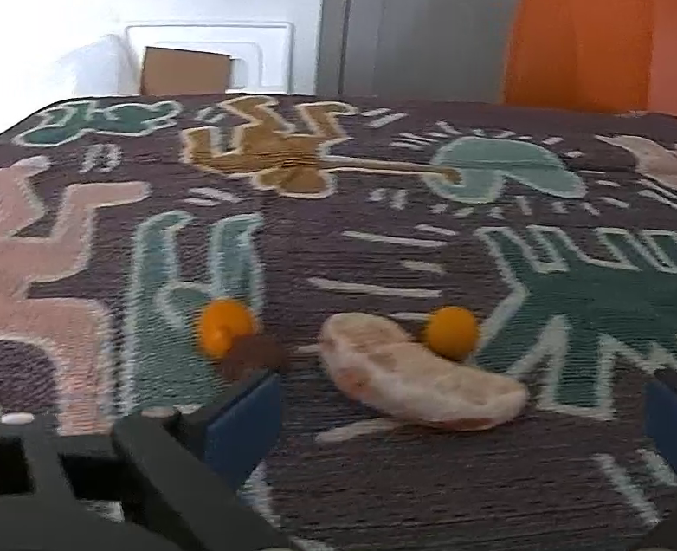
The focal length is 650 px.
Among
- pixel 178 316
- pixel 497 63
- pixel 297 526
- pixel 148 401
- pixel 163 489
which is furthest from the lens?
pixel 497 63

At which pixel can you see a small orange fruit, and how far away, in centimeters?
(450, 330), 27.2 centimeters

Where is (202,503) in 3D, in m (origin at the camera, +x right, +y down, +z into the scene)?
(-0.018, 0.029, 0.077)

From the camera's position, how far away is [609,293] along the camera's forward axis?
1.043 feet

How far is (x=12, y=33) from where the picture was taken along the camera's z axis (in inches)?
62.57

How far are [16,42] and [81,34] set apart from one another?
0.22 m

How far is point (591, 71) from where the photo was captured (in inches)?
30.16

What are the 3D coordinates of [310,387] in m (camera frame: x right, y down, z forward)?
(-0.012, 0.045, 0.260)

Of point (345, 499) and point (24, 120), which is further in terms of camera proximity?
point (24, 120)

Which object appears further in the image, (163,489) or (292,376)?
(292,376)

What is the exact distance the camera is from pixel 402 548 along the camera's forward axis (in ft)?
0.65

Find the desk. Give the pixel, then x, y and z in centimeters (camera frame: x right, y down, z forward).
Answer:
(40,253), at (-16.5, -0.9, 32.8)

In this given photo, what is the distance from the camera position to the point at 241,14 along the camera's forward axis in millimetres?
1618

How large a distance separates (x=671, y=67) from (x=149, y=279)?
79.2 centimetres

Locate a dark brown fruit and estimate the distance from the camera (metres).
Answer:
[253, 352], 0.254 metres

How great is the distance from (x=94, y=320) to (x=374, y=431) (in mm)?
136

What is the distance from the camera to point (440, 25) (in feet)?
5.44

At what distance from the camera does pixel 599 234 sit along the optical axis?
0.37 m

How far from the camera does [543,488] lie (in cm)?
21.8

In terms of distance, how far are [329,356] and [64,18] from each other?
169.7cm
